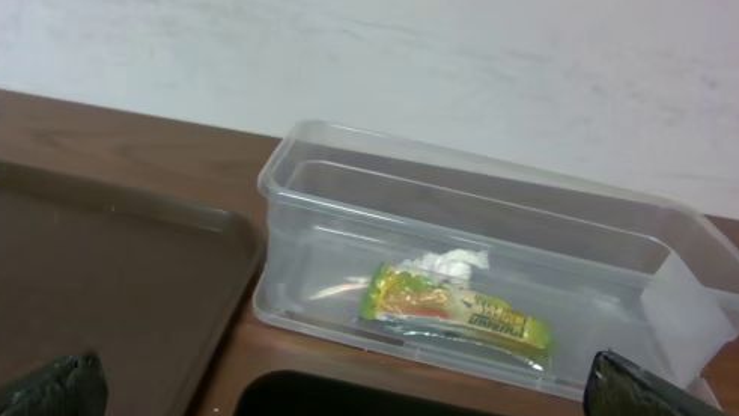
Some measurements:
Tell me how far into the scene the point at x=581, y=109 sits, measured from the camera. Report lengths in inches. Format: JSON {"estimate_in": 23.2}
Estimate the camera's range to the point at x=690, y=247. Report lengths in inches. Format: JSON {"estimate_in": 14.6}
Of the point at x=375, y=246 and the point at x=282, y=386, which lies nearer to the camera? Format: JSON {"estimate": "point at x=282, y=386"}
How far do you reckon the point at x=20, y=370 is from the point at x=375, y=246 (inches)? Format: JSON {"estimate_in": 8.4}
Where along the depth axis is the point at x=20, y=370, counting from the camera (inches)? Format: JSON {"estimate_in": 10.2}
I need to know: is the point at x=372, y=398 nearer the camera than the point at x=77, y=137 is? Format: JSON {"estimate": true}
